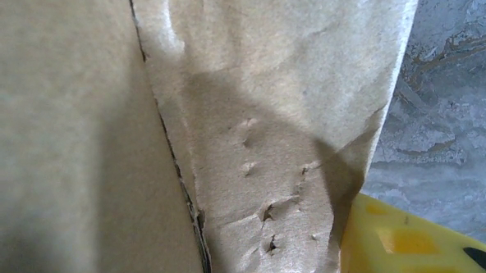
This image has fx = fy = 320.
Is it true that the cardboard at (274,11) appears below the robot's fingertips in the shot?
No.
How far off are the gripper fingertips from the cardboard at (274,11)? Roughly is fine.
About 6 centimeters.
